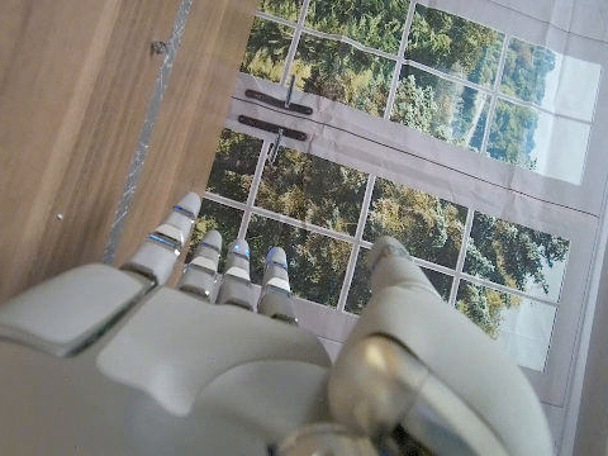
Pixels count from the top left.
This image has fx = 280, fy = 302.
Operator: What depth does the camera see pixel (602, 403) at in cm?
Robot: Pixel (602, 403) sits about 55.4 cm away.
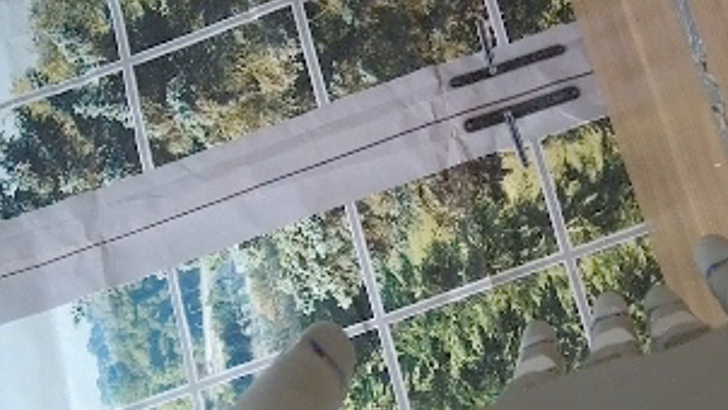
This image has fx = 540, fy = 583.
Operator: What depth does the camera see pixel (71, 107) at in cm?
Robot: Pixel (71, 107) sits about 68.9 cm away.
